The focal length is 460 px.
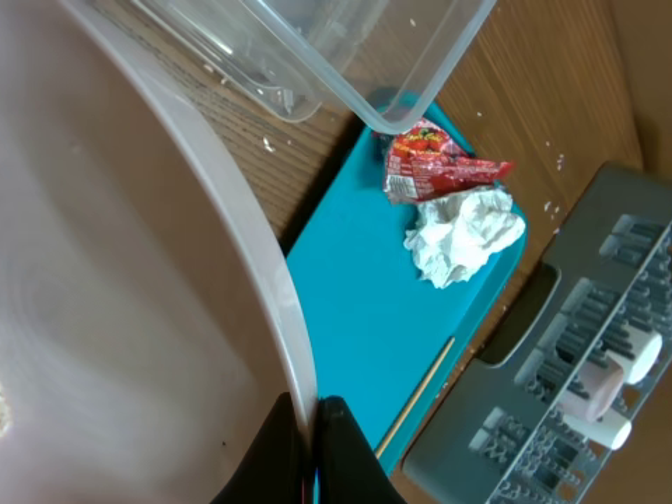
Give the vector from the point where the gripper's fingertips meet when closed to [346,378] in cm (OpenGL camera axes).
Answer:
(1.6, -8.5, -33.3)

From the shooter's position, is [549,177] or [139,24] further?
[549,177]

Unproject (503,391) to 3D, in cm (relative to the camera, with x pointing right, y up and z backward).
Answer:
(20.2, -16.9, -55.9)

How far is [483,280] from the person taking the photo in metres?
0.53

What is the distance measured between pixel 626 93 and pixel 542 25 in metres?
0.24

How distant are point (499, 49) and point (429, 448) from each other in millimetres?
454

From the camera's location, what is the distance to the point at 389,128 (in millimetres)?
192

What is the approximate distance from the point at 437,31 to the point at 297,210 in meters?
0.15

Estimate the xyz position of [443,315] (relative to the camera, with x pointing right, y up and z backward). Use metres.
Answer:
(0.115, -0.069, -0.499)

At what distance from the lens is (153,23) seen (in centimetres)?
21.7

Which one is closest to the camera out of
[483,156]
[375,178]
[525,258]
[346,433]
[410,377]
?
[346,433]

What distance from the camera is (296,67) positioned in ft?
0.87

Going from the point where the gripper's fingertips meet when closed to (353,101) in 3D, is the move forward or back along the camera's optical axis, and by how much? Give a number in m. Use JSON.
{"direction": "forward", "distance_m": 0.082}

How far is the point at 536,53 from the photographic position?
43.1 cm

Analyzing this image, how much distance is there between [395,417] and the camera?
1.706 feet

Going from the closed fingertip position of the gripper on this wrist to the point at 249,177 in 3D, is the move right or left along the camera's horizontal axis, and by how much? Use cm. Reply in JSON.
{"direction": "left", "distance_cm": 4.8}

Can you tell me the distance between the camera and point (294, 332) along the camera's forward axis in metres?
0.08

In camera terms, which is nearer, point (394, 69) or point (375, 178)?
point (394, 69)

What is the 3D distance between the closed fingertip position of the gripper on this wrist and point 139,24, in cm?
20.5

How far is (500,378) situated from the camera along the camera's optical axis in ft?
1.86

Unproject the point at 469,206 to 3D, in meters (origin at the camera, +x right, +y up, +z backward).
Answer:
(0.118, 0.040, -0.410)

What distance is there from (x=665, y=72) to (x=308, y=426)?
0.62 meters

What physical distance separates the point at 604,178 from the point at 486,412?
1.124ft

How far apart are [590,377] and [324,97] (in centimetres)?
63.3

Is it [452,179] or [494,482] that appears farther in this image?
[494,482]

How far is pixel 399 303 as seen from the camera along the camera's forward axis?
436 mm

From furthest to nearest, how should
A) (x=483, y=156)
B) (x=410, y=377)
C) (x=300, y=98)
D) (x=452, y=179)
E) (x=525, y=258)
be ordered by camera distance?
(x=525, y=258), (x=410, y=377), (x=483, y=156), (x=452, y=179), (x=300, y=98)
